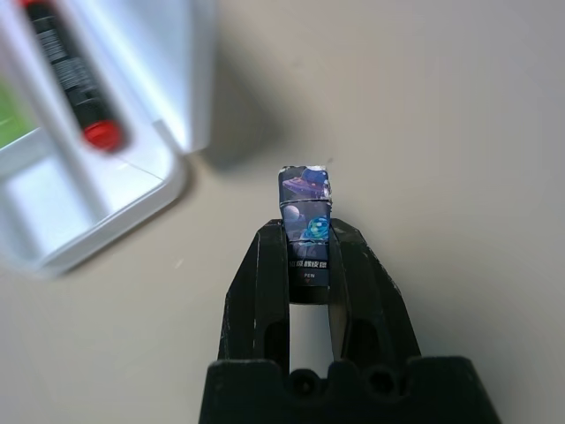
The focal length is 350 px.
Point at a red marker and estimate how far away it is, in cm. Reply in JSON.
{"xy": [102, 132], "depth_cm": 16.6}
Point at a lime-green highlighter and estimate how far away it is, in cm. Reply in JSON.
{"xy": [14, 125], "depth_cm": 18.0}
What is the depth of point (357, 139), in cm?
18.6
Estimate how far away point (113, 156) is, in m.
0.18
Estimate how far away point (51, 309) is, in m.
0.16
